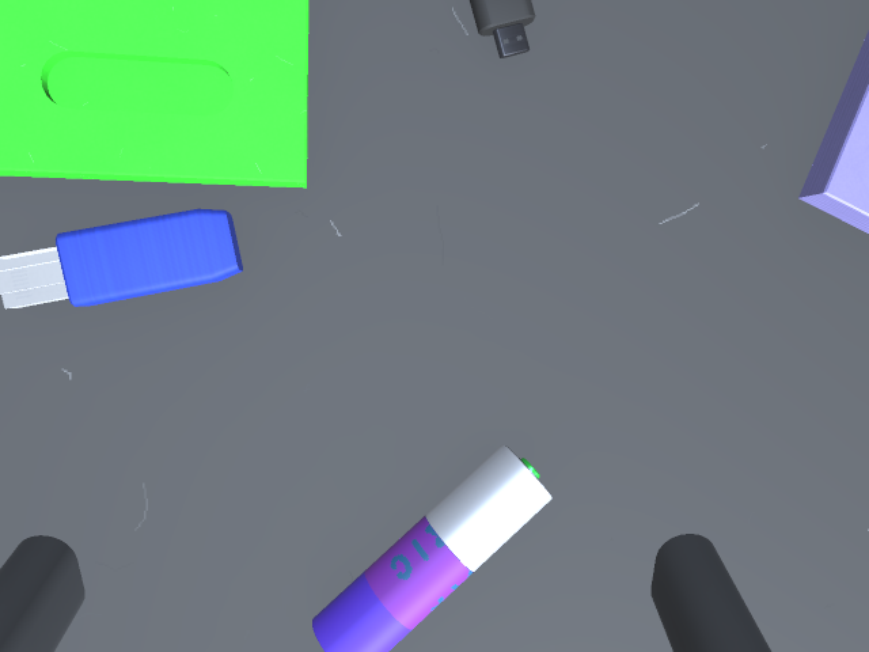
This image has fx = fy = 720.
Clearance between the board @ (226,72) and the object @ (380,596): 3 inches
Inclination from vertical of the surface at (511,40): 90°
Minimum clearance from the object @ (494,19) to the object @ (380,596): 4 inches
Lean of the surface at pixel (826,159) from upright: 0°
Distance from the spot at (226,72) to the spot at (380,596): 5 inches
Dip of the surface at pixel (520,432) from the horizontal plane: 0°
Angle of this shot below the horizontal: 81°
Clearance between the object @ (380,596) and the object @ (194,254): 3 inches
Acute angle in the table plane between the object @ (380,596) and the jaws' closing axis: 41°
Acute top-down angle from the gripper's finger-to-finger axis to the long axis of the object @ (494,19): 74°
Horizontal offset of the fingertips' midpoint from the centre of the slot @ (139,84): 4 inches
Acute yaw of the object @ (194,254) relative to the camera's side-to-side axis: 11°
